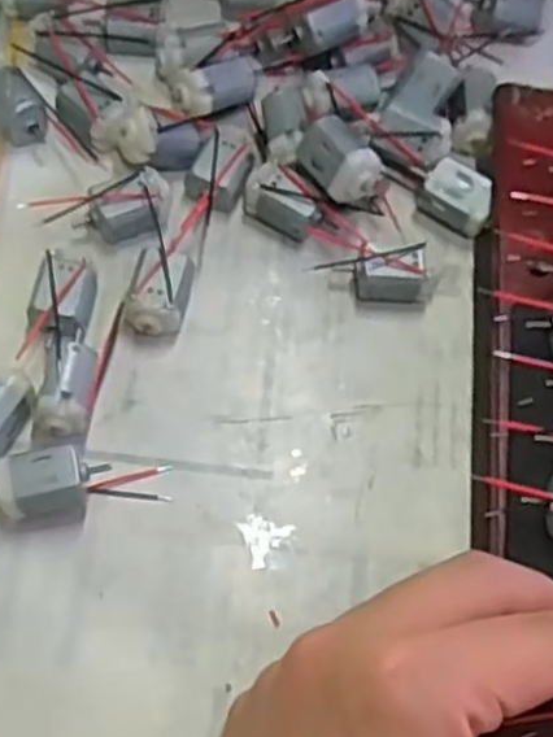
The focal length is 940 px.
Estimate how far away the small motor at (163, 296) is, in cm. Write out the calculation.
Edge pixels: (176, 252), (154, 339)
Real size ≈ 3.0 cm
Size in the image = sqrt((176 - 154)^2 + (339 - 252)^2) = 90 px
Distance = focal length * real size / size in the image = 940 * 3.0 / 90 = 31.3 cm
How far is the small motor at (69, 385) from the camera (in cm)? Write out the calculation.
Edge pixels: (73, 339), (57, 443)
Real size ≈ 3.3 cm
Size in the image = sqrt((73 - 57)^2 + (443 - 339)^2) = 105 px
Distance = focal length * real size / size in the image = 940 * 3.3 / 105 = 29.5 cm
